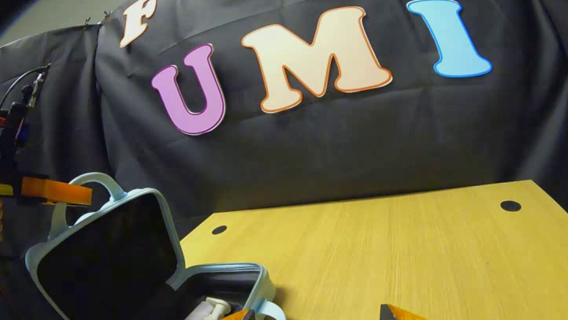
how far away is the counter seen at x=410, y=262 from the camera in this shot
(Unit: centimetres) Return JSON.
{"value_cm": 41.0}

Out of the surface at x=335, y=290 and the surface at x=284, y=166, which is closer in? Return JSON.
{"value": "surface at x=335, y=290"}

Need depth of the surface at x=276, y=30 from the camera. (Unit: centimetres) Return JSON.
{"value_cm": 69.8}

